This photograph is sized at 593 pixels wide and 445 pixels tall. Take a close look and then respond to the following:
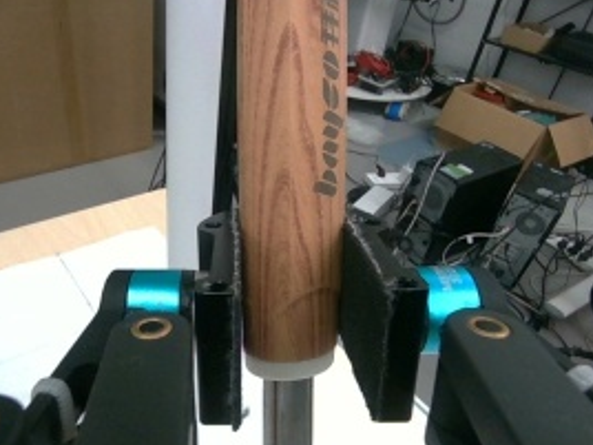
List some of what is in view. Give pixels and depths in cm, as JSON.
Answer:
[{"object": "brown wooden handle", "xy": [290, 158], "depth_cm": 9.2}]

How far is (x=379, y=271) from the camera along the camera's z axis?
0.079 meters

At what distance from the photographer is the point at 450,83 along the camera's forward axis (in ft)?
10.372

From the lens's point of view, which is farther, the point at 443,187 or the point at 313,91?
the point at 443,187

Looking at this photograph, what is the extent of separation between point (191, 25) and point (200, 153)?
46 mm

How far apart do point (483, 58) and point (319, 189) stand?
3486mm

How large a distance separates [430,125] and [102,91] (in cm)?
192.8

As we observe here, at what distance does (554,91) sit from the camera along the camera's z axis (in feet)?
9.754

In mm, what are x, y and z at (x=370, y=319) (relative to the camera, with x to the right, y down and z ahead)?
(12, 16, 82)

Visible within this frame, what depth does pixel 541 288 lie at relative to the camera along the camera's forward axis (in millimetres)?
1789

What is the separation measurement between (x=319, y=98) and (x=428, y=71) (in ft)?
11.499

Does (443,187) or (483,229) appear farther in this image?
(483,229)

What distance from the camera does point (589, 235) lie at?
7.015ft

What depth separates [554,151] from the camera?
236.7 cm

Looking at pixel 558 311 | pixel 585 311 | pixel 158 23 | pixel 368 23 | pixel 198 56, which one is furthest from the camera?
pixel 368 23

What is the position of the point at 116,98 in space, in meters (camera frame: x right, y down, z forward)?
(-0.727, -0.500, 1.874)

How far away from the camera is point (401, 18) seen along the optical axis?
3.404 m

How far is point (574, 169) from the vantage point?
272.7 centimetres
